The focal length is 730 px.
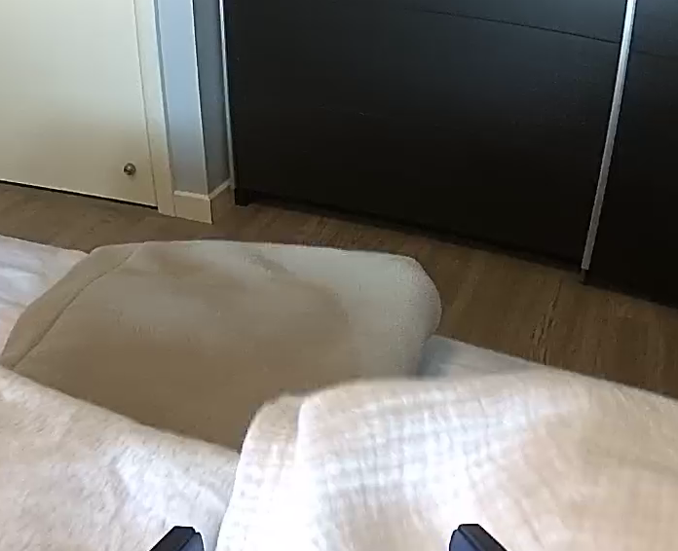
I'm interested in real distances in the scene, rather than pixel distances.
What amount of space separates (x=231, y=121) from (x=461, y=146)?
51.4cm

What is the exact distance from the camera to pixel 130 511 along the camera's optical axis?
26.8 centimetres

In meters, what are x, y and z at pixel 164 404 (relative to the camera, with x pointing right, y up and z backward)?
(-0.101, -0.073, -0.403)

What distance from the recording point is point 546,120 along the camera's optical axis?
1295mm

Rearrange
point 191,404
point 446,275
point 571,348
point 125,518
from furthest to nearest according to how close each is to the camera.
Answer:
1. point 446,275
2. point 571,348
3. point 191,404
4. point 125,518

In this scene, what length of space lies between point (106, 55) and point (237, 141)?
0.366 m

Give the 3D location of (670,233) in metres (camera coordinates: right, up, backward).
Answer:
(0.639, 0.096, -1.298)

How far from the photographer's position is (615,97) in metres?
1.216

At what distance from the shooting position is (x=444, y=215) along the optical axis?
59.09 inches

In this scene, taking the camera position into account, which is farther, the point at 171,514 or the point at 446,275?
the point at 446,275

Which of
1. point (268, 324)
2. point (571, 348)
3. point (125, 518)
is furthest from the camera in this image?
point (571, 348)

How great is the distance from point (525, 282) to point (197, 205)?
0.763 metres

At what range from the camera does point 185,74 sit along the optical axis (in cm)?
148.7

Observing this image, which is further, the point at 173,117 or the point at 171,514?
the point at 173,117

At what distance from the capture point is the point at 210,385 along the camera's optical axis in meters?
0.418

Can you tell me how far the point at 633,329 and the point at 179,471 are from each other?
1.188 metres

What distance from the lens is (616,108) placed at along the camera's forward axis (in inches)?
48.16

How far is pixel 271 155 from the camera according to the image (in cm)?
158.5

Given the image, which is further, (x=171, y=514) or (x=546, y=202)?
(x=546, y=202)

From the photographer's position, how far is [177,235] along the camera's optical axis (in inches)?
63.95

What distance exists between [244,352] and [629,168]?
1055 millimetres

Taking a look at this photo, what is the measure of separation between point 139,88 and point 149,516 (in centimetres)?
143.5

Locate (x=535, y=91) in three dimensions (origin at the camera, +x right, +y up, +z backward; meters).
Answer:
(0.359, 0.345, -1.275)
